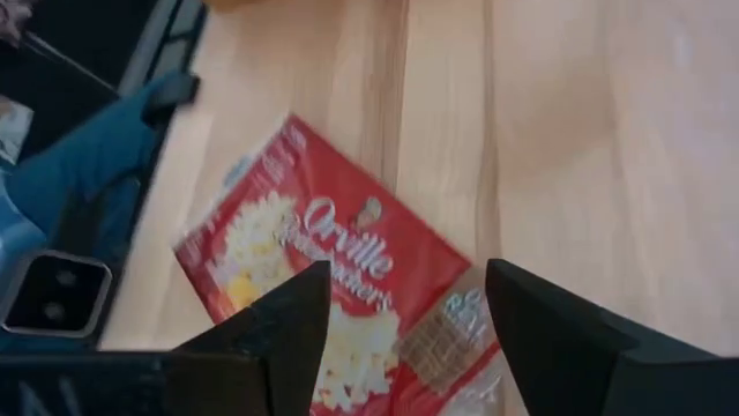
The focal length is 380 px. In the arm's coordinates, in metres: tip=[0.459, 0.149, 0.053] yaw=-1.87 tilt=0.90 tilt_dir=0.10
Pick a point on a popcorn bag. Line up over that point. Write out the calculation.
Popcorn bag: at (306, 212)
Going straight down, the gripper lands at: (444, 299)
Error right in the picture ≈ -0.062 m
Error up in the picture ≈ 0.047 m
Picture right, in the arm's axes = (cos(yaw), sin(yaw)) = (cos(-1.87), sin(-1.87)) = (-0.295, -0.956)
Picture up, in the arm's axes = (-sin(yaw), cos(yaw)) = (0.956, -0.295)
Move = error right × picture right + error up × picture up = -0.062 × (-0.295, -0.956) + 0.047 × (0.956, -0.295) = (0.063, 0.045) m
Target = tip + move = (0.459, 0.149) + (0.063, 0.045) = (0.522, 0.194) m
Length of the move = √(0.063² + 0.045²) = 0.077 m
Lined up to begin with (within 0.02 m)? 0.077 ≥ 0.02, so no
